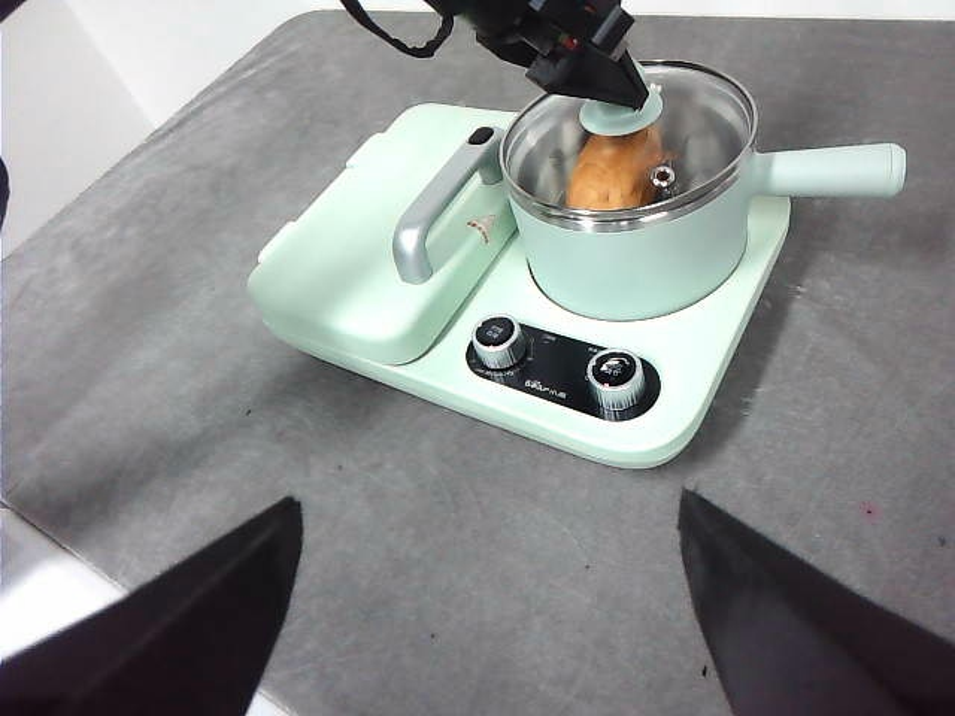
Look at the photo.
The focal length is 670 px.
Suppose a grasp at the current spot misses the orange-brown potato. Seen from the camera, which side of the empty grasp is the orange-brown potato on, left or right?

Right

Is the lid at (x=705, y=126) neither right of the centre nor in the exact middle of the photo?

No

